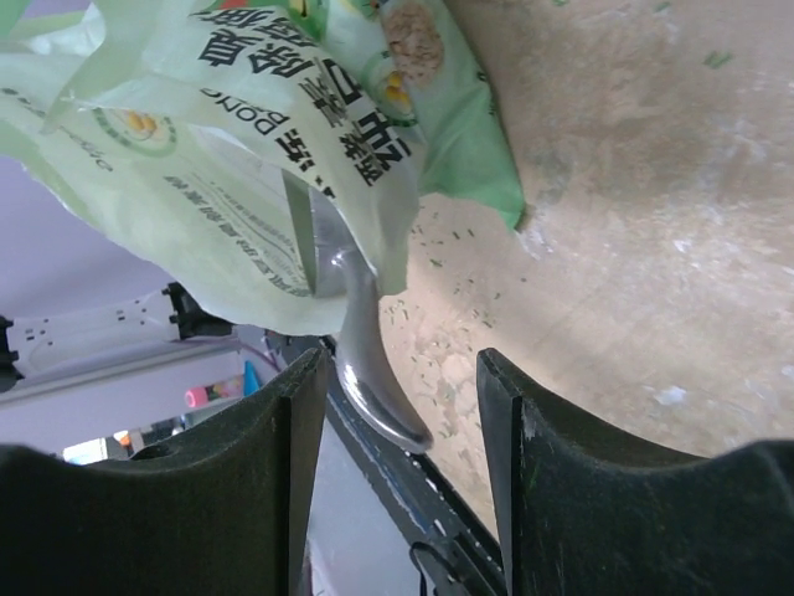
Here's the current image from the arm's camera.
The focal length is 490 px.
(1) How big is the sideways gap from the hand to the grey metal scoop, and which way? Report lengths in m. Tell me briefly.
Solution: Approximately 0.012 meters to the left.
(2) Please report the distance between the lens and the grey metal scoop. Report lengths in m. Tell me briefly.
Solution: 0.165 meters or so.
